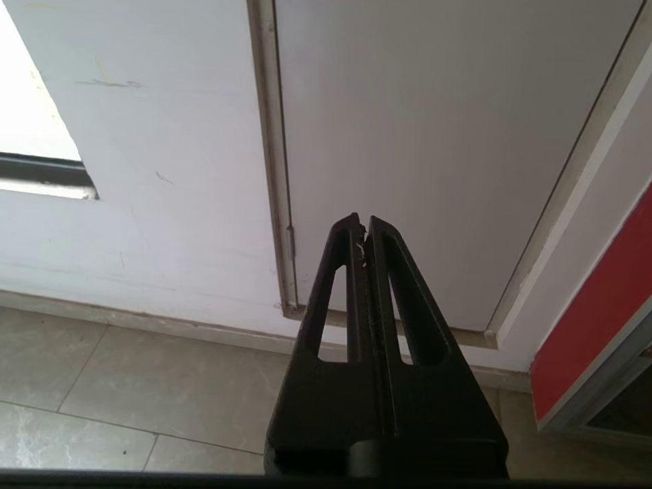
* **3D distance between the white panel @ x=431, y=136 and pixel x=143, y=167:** 57.5 centimetres
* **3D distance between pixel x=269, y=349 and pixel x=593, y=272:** 86.4 centimetres
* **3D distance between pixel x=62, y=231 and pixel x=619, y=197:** 121.7 centimetres
